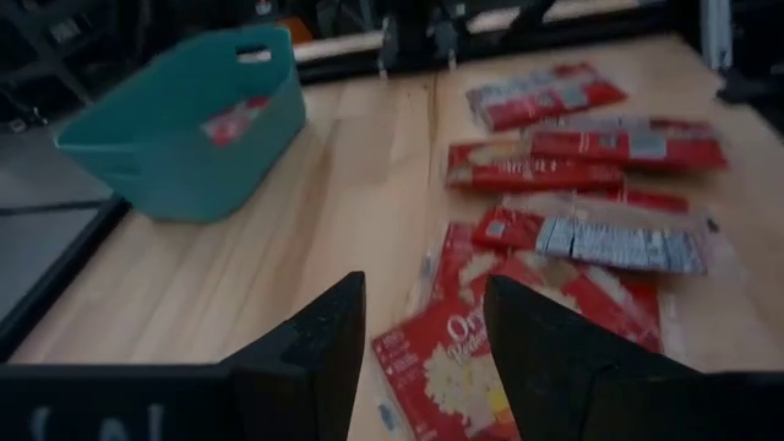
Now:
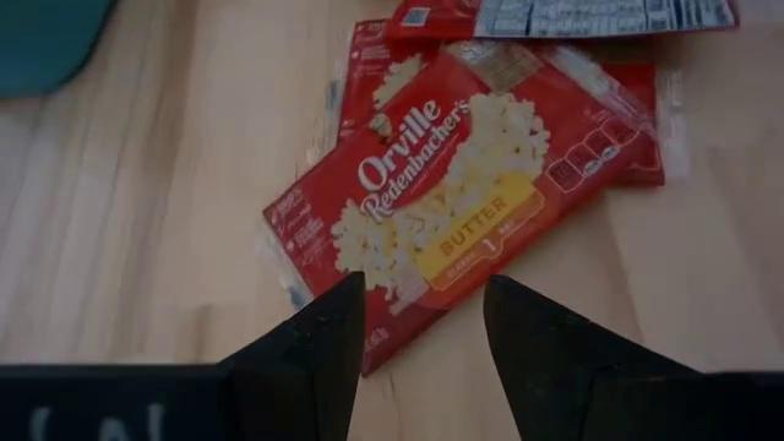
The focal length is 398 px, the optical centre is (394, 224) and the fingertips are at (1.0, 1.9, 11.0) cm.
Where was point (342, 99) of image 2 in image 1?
[435, 273]
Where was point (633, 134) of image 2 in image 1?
[644, 330]
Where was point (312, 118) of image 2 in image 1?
[410, 280]
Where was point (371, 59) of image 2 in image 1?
[459, 249]
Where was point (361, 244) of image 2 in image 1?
[446, 378]
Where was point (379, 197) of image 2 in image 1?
[461, 346]
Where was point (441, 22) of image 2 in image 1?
[513, 236]
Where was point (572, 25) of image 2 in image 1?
[600, 254]
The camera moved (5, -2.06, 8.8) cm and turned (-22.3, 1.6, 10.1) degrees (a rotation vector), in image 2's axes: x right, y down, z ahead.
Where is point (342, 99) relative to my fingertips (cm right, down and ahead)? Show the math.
Match in image 1: (435, 273)
Lens distortion: small
With the camera's turn undone = (435, 273) rotated by (22.3, -1.6, -10.1) degrees = (419, 109)
Disparity in x = 419 − 342 = 77 px
Pixels from centre = 419 − 394 = 25 px
Depth = (focal length × move right − pixels from centre × move ahead) / disparity = (398 × 5 − 25 × 8.8) / 77 = (1990 − 220) / 77 = 1770 / 77 = 23.0 cm
Right of the camera = (x − centre x) × depth / focal length = (342 − 394) × 23.0 / 398 = -3.0 cm
Down from the camera = (y − centre y) × depth / focal length = (99 − 224) × 23.0 / 398 = -7.2 cm
Offset = (right, down, depth) − fingertips = (-3.0, -7.2, 23.0) − (1.0, 1.9, 11.0) = (-4.0, -9.1, 12.0) cm
Between the fingers? no
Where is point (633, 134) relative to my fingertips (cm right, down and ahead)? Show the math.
Match in image 1: (644, 330)
Lens distortion: small
With the camera's turn undone = (644, 330) rotated by (22.3, -1.6, -10.1) degrees = (628, 129)
Disparity in x = 628 − 633 = -5 px, too small to triangulate
Depth ≈ 16.6 cm
Right of the camera = (x − centre x) × depth / focal length = (633 − 394) × 16.6 / 398 = 10.0 cm
Down from the camera = (y − centre y) × depth / focal length = (134 − 224) × 16.6 / 398 = -3.8 cm
Offset = (right, down, depth) − fingertips = (10.0, -3.8, 16.6) − (1.0, 1.9, 11.0) = (9.0, -5.7, 5.6) cm
Between the fingers? no
